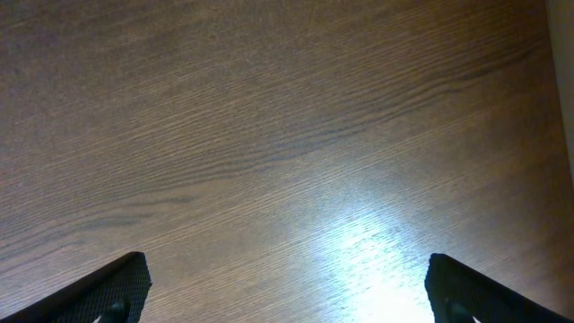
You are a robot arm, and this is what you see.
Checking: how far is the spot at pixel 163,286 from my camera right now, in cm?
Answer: roughly 25.9 cm
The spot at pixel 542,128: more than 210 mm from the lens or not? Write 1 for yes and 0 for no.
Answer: 1
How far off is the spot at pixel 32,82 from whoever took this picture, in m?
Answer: roughly 0.217 m
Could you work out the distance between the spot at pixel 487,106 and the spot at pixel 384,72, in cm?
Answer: roughly 11.3 cm
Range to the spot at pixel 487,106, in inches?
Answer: roughly 11.0 in
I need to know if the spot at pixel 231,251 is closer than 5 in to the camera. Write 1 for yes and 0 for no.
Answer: 0
